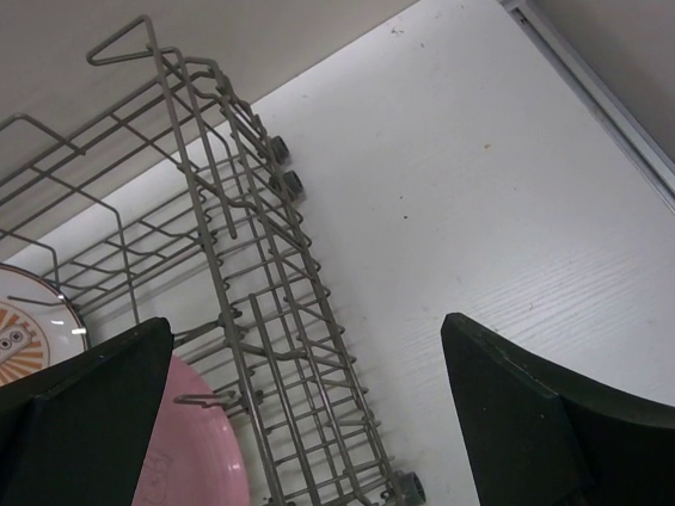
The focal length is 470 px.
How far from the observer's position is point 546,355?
1.324 feet

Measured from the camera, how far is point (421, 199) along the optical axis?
485mm

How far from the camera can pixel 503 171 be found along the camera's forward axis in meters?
0.467

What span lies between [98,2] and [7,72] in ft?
0.392

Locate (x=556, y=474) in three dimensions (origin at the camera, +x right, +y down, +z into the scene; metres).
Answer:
(0.036, 0.037, 0.078)

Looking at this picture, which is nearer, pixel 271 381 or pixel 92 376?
pixel 92 376

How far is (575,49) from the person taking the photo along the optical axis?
1.701 feet

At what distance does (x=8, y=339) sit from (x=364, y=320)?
37.4 cm

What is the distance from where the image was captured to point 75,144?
0.539m

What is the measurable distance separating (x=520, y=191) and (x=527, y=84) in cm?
12.0

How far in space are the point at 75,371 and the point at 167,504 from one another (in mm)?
303

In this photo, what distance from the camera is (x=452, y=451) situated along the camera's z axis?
40.3cm

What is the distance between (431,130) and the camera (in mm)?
507

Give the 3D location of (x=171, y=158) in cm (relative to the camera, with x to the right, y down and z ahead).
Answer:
(-20.5, -11.7, 57.8)

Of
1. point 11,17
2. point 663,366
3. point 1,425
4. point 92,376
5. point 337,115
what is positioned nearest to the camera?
point 1,425

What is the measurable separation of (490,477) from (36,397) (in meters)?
0.097

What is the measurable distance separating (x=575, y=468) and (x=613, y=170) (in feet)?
1.427

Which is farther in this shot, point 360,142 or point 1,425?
point 360,142

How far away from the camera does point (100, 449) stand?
0.326ft

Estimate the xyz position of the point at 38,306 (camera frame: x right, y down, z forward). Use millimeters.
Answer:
(-338, 60, 518)

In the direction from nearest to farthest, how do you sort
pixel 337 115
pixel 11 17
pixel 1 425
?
pixel 1 425 < pixel 11 17 < pixel 337 115

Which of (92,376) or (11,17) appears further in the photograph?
(11,17)

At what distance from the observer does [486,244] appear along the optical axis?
45.0cm
